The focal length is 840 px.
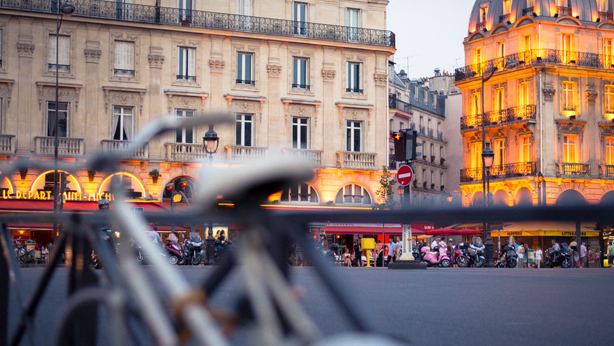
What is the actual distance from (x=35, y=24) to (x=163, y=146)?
28.2ft

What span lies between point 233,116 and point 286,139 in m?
42.1

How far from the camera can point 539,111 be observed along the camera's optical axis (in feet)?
176

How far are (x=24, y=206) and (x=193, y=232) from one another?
11.6 m

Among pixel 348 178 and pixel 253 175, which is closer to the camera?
pixel 253 175

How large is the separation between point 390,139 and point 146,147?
28153mm

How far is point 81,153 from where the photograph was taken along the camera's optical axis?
136 feet

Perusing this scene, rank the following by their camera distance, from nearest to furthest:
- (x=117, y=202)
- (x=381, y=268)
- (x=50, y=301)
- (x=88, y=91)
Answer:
(x=117, y=202)
(x=50, y=301)
(x=381, y=268)
(x=88, y=91)

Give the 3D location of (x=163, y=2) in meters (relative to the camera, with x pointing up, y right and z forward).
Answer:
(8.80, -7.43, 43.86)

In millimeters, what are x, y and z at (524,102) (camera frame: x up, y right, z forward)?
(4624, 14325, 55134)

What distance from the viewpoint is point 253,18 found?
44.9 meters

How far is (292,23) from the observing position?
150 feet

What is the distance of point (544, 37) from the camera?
54.7 m

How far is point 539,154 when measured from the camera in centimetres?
5361

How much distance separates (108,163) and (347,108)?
4305 cm

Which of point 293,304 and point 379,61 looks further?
point 379,61

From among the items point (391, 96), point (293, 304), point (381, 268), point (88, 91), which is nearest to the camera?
point (293, 304)

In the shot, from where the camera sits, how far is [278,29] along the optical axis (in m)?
45.2

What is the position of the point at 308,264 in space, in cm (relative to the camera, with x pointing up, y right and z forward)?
(-21, 0, 190)

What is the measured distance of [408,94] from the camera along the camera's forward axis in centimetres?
7456

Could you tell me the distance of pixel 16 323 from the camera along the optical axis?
3.87 m

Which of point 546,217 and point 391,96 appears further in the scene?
point 391,96

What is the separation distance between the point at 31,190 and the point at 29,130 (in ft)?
9.40
